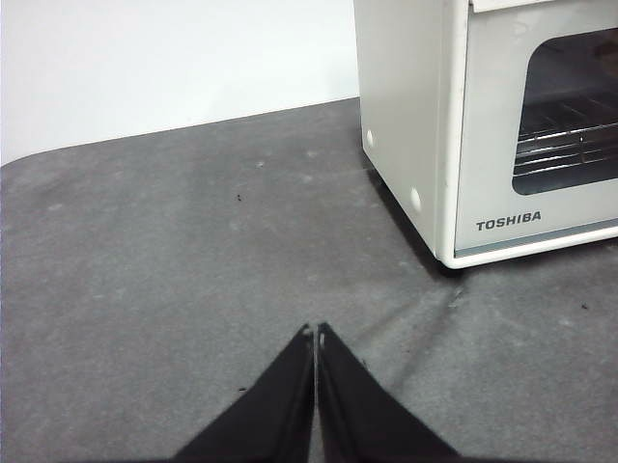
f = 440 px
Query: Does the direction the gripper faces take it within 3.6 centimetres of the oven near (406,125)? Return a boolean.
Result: false
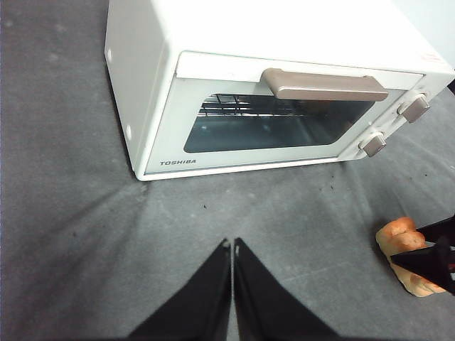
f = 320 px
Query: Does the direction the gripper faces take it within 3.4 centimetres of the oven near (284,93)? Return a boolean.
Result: false
